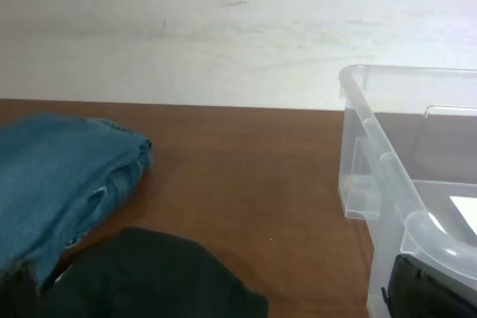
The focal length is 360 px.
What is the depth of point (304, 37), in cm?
56.2
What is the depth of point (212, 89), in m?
0.621
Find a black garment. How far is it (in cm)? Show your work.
Position in the image: (145, 294)
Endpoints: (50, 288), (245, 288)
Size in the image = 245 − 50 = 195 px
Real size ≈ 13.3 cm
Distance = focal length × real size / size in the image = 360 × 13.3 / 195 = 24.6 cm
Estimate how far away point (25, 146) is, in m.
0.389
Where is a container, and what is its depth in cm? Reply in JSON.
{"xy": [455, 185], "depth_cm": 41.1}
